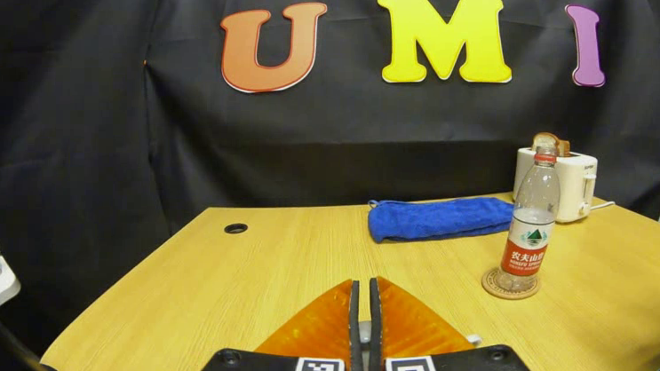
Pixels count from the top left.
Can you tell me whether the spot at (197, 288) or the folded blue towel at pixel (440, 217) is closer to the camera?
The spot at (197, 288) is the nearer one.

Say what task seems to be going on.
possibly tabletop object handling with a gripper

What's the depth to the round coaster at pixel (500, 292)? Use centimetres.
Around 30.6 cm.

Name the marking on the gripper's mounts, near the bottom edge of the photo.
black-and-white square tags

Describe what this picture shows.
A gripper with orange fingers faces a wooden table holding a blue towel, a bottle on a round coaster and a white toaster with bread, in front of a black cloth with colourful letters on it.

